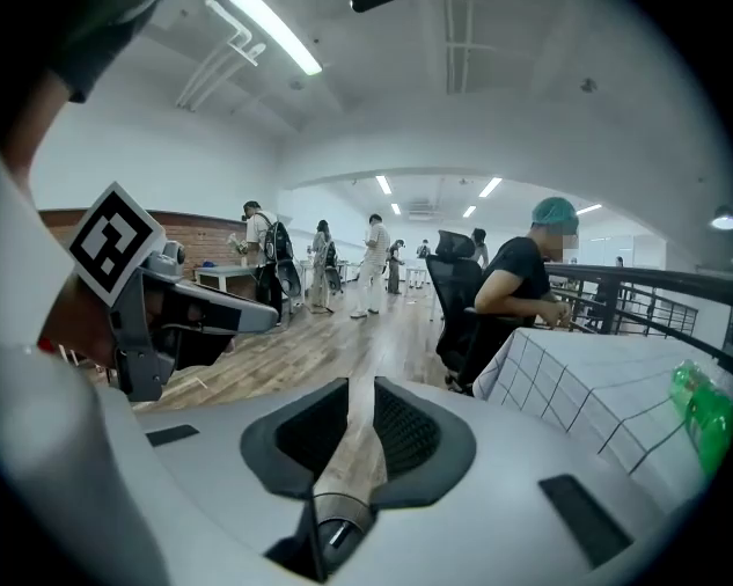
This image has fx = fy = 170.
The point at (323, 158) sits 7.4 feet from the camera.
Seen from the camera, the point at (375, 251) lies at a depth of 8.5 feet.
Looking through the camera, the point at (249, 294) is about 8.3 feet away.
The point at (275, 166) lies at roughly 7.9 feet from the camera.
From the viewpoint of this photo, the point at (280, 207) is 9.1 feet away.
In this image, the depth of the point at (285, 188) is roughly 8.6 feet.
